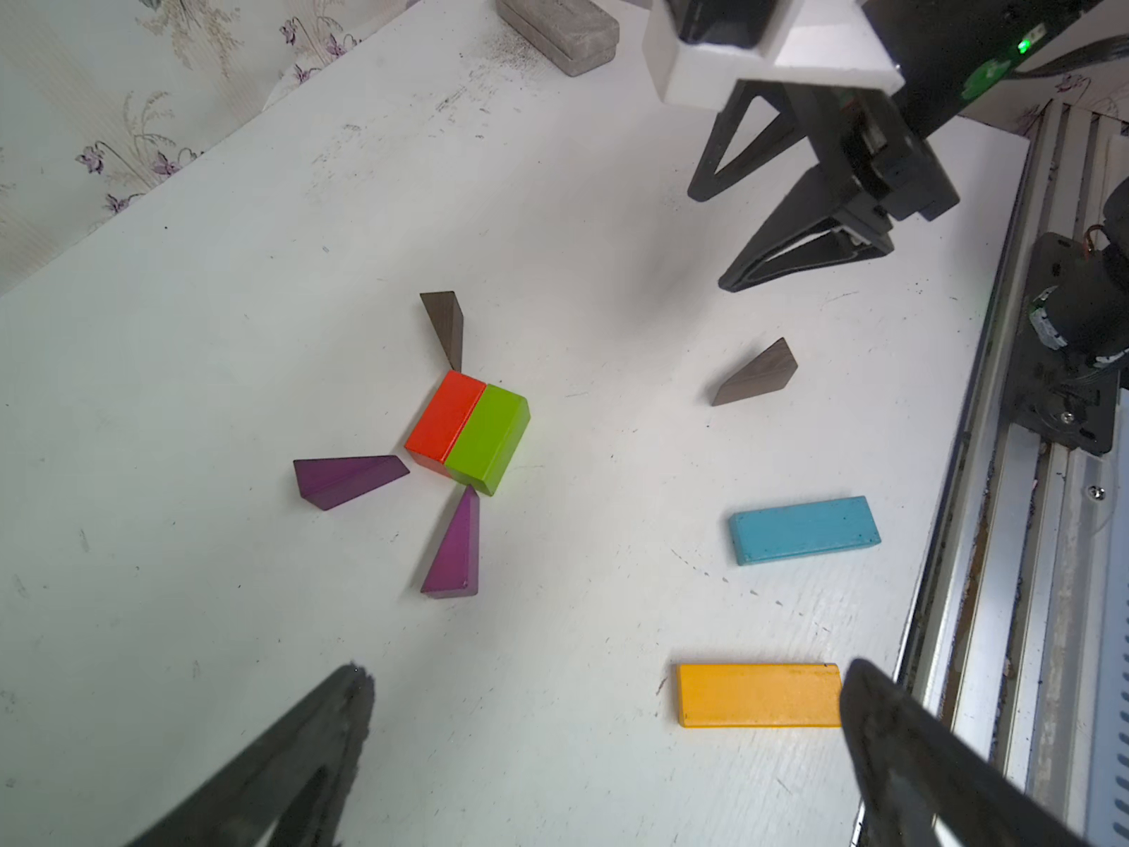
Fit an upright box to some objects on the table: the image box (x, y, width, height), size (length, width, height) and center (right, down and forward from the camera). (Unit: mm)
1. purple triangular block: [421, 486, 59, 113]; [59, 25, 29]; [-58, 71, 298] mm
2. purple triangular block: [294, 455, 115, 55]; [61, 22, 29]; [-134, 36, 320] mm
3. green block: [445, 385, 85, 110]; [62, 33, 30]; [-48, 13, 326] mm

